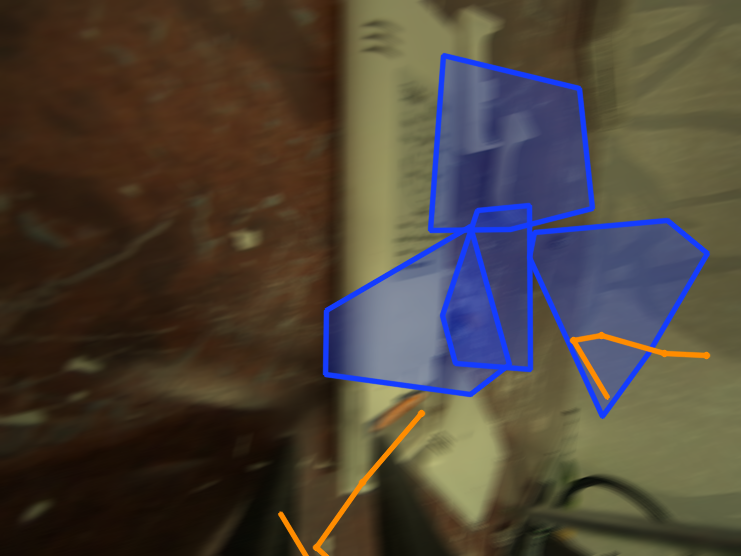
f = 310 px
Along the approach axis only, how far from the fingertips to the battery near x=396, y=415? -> 22 millimeters.
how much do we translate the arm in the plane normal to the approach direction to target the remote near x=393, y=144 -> Right 19 millimeters and up 79 millimeters.
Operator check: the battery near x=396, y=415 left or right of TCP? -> Right.
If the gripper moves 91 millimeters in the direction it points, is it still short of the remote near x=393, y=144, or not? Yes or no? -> No.
